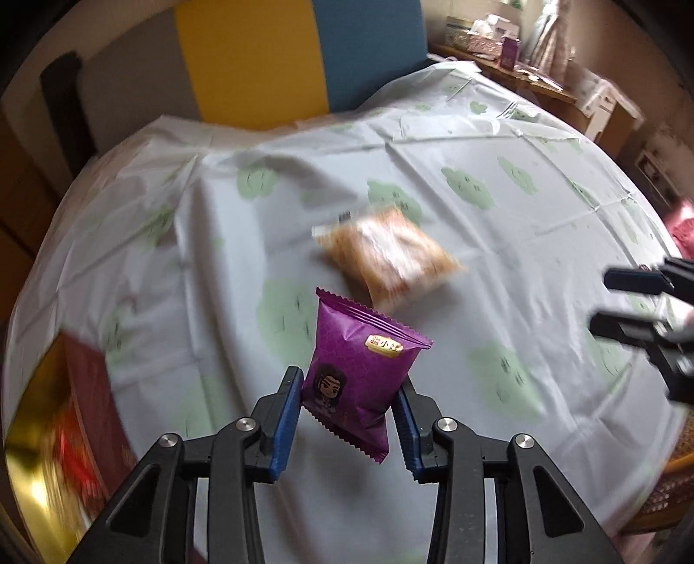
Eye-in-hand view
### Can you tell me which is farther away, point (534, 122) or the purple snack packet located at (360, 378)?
Point (534, 122)

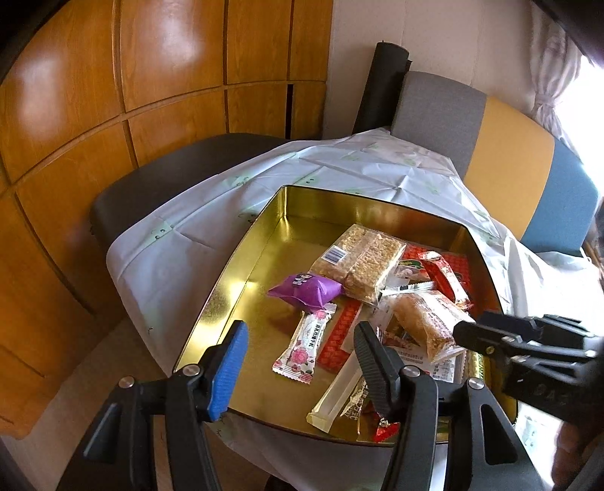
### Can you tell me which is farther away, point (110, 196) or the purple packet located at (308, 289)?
Point (110, 196)

